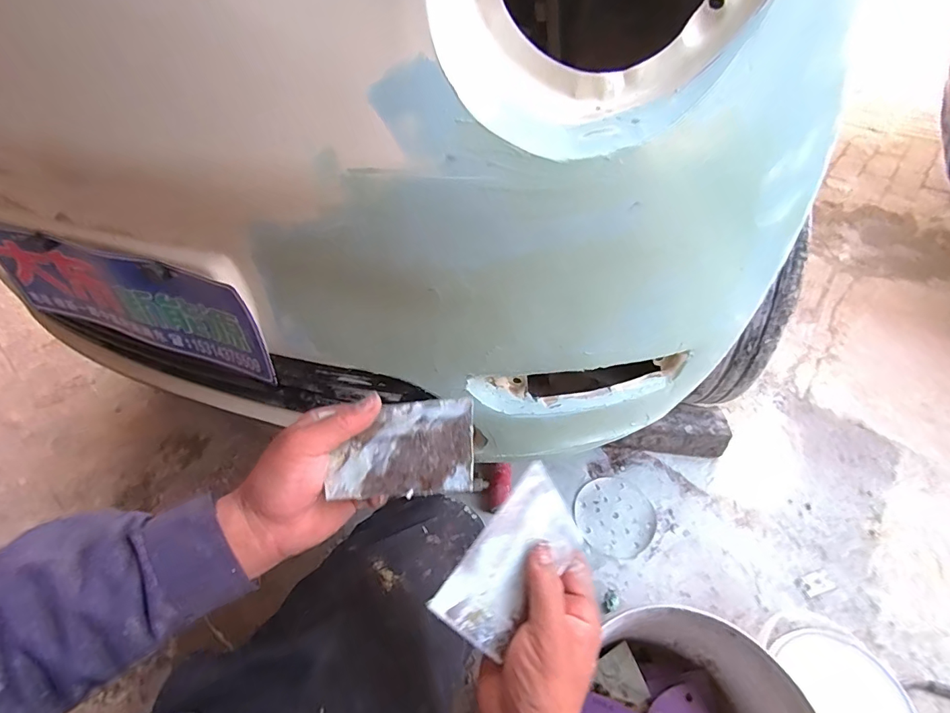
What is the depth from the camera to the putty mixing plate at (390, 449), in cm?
36.3
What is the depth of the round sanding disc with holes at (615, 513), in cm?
83.2
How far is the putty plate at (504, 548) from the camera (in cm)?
35.5
